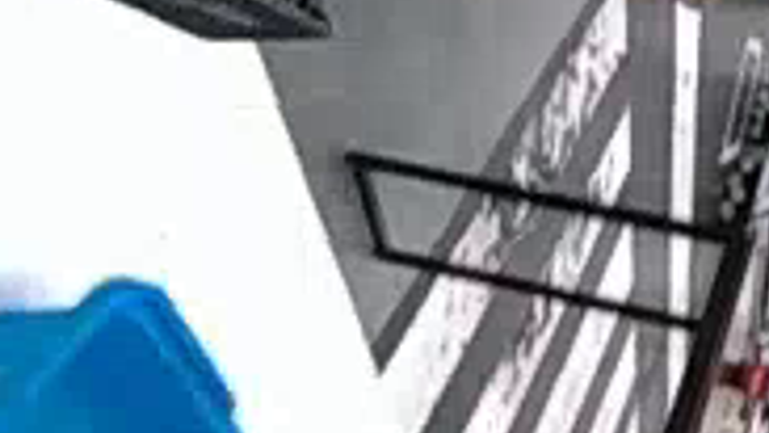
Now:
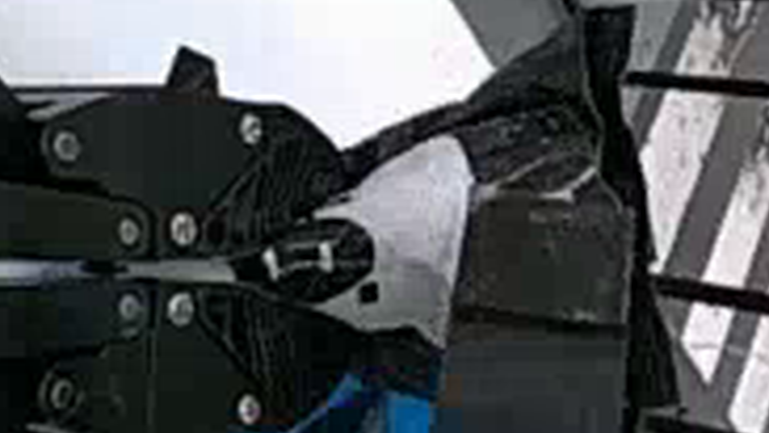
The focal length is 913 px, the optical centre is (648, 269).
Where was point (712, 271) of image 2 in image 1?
out of view
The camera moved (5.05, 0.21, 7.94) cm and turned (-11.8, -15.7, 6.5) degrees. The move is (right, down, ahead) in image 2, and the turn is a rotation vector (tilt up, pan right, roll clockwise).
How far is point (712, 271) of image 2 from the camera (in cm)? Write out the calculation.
In image 1: out of view, so can't triangulate
Depth ≈ 327.0 cm
